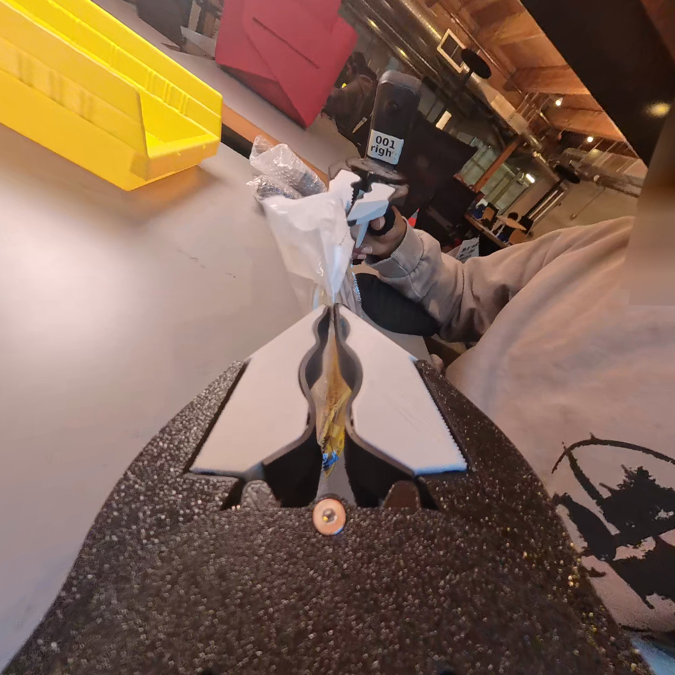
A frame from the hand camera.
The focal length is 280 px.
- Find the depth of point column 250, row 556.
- Approximately 4.7cm.
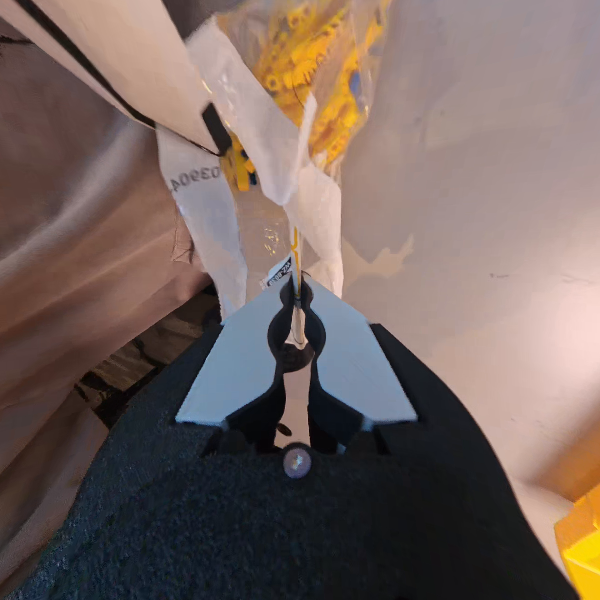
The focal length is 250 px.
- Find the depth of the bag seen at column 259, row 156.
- Approximately 11.2cm.
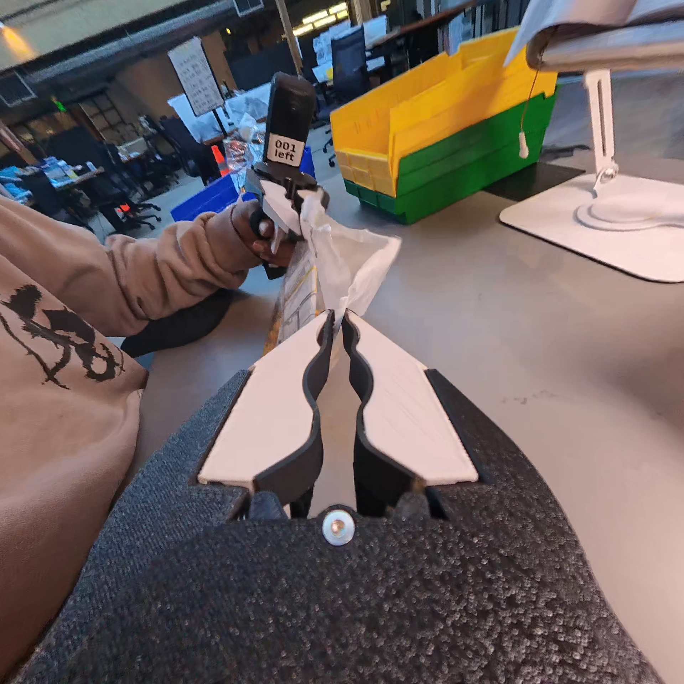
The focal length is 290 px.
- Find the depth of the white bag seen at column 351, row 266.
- Approximately 15.2cm.
